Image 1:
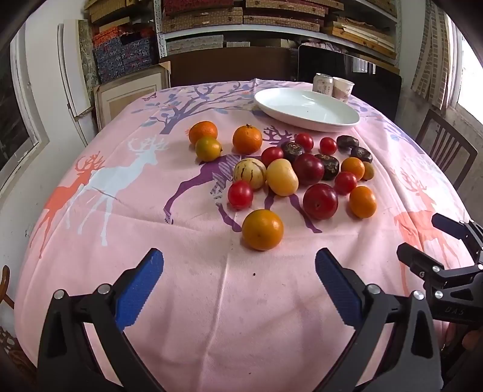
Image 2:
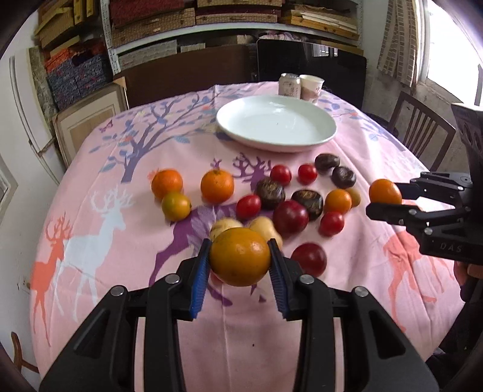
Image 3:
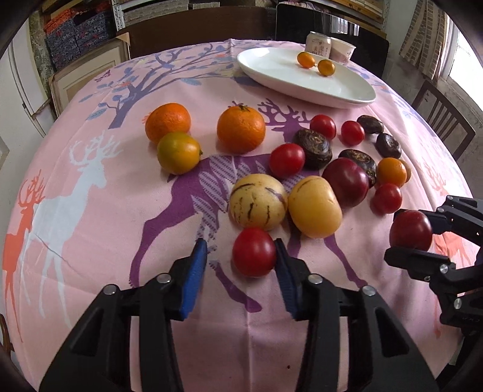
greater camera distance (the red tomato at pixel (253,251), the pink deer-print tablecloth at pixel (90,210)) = pink deer-print tablecloth
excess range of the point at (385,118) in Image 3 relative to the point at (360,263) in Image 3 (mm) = 115
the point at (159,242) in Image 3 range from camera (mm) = 126
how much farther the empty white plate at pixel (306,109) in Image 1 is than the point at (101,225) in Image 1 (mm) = 220
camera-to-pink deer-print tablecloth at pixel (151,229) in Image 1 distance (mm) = 185
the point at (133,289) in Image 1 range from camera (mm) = 70
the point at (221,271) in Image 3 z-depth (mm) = 117
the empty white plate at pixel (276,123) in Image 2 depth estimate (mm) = 380
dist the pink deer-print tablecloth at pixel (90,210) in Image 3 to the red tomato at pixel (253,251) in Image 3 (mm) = 154
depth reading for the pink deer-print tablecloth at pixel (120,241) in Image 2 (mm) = 211
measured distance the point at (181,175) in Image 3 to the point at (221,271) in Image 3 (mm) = 90
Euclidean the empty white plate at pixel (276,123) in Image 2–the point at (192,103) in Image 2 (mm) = 279
